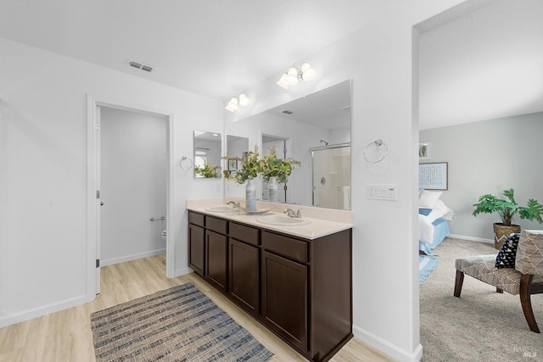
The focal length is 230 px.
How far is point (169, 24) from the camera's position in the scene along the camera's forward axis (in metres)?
1.73

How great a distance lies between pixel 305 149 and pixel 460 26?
152cm

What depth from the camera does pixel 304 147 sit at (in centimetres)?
228

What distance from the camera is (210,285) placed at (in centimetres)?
257

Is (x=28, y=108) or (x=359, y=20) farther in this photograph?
(x=28, y=108)

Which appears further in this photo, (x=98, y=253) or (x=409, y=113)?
(x=98, y=253)

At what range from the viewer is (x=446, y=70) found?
245cm

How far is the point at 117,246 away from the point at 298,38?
140 inches

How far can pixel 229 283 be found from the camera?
218 centimetres

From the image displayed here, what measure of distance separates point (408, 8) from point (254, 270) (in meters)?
2.14

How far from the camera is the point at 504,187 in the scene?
4145 millimetres

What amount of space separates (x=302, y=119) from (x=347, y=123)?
0.55m

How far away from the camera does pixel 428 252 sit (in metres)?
3.58

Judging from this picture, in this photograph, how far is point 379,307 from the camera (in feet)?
5.28

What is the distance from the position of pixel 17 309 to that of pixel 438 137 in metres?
6.75

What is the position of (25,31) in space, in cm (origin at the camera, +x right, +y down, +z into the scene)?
(-194, -118, 180)

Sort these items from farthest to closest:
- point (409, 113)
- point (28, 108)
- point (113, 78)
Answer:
point (113, 78), point (28, 108), point (409, 113)

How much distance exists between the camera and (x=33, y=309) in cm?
200

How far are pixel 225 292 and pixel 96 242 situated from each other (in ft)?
4.84

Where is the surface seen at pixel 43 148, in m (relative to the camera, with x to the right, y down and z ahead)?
(-2.06, -0.29, 2.05)

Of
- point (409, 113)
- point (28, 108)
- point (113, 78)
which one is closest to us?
point (409, 113)

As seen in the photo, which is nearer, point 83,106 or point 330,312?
point 330,312

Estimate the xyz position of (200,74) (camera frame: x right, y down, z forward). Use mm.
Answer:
(-783, -1182, 2518)
